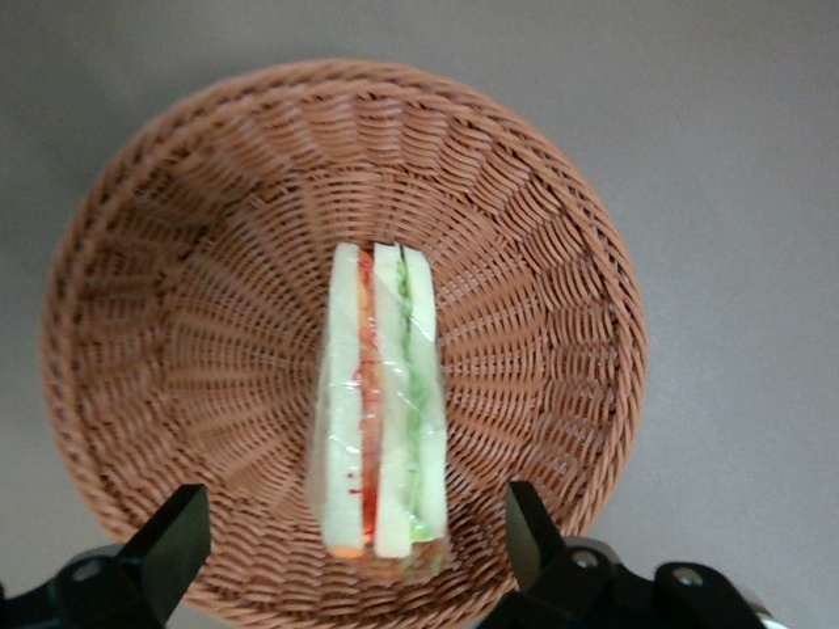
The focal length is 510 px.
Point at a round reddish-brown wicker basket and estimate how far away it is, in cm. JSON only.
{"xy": [171, 302], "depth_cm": 28.1}
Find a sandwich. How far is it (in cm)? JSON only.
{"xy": [382, 405], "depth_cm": 21.2}
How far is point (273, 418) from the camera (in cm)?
28.8
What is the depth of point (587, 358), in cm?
26.7
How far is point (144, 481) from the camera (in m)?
0.268
